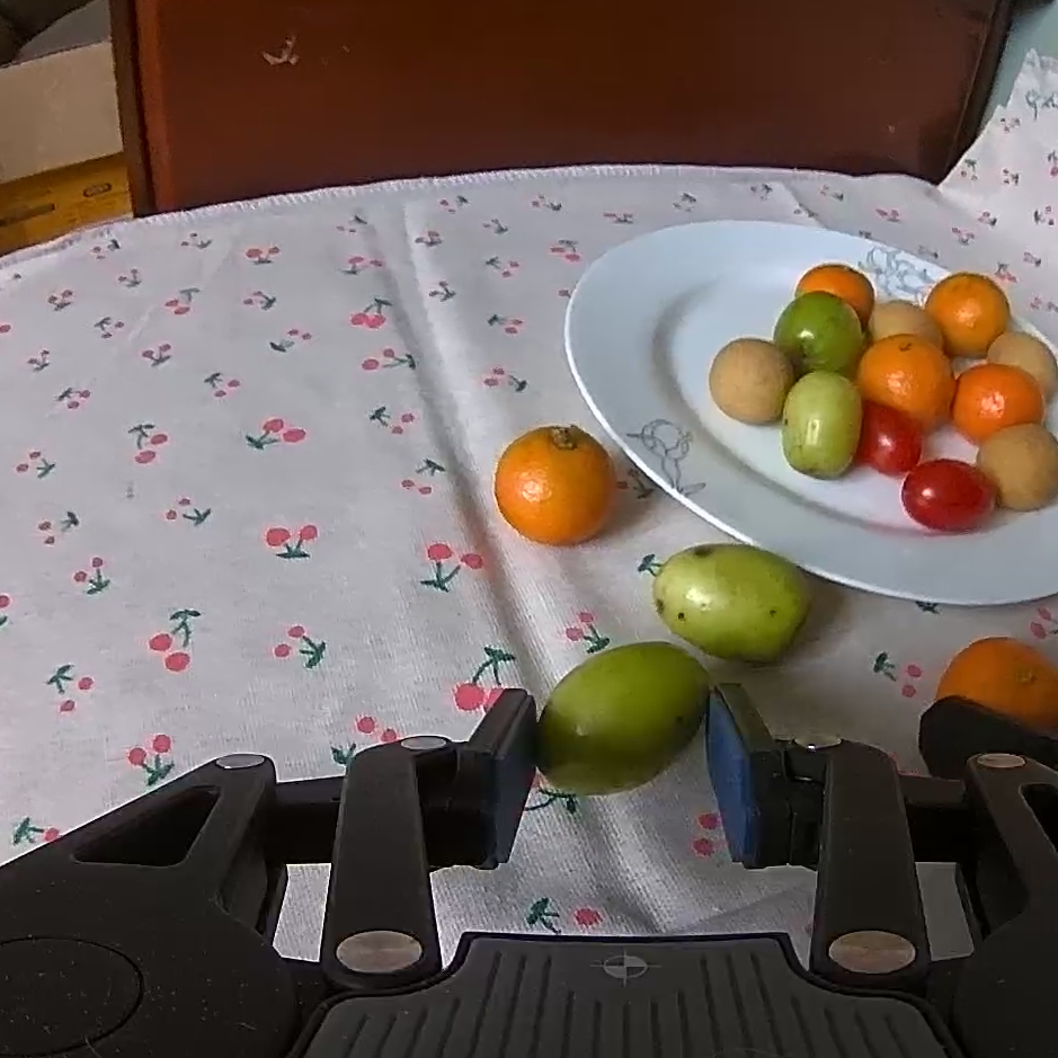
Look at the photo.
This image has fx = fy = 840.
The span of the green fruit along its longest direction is 0.034 metres.
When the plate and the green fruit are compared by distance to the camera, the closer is the green fruit.
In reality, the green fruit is 0.024 metres wide.
